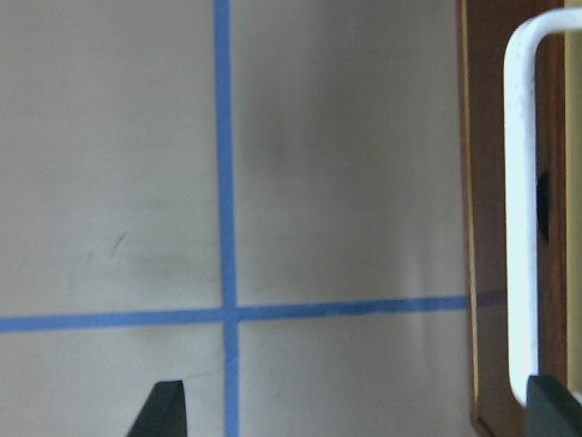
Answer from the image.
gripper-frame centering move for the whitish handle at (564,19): 86 millimeters right / 116 millimeters up.
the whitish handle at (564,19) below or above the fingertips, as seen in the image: Above.
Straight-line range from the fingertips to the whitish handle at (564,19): 160 millimeters.
